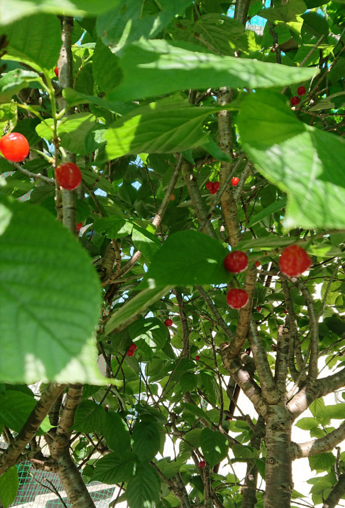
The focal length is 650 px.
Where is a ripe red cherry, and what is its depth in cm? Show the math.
Pixel: (294, 261)
Edges: (281, 270), (305, 252)
Span in the image = sqrt((305 - 281)**2 + (270 - 252)**2) = 30 px
Real span ~ 1.5 cm
Distance from the camera = focal length * real span / span in the image = 650 * 1.5 / 30 = 32.5 cm
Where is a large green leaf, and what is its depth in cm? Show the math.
Pixel: (193, 70)
Edges: (123, 70), (314, 72)
Span in the image = sqrt((314 - 123)**2 + (72 - 70)**2) = 191 px
Real span ~ 7.4 cm
Distance from the camera = focal length * real span / span in the image = 650 * 7.4 / 191 = 25.2 cm
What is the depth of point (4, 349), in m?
0.217
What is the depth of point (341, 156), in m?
0.261
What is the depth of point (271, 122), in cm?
26.2
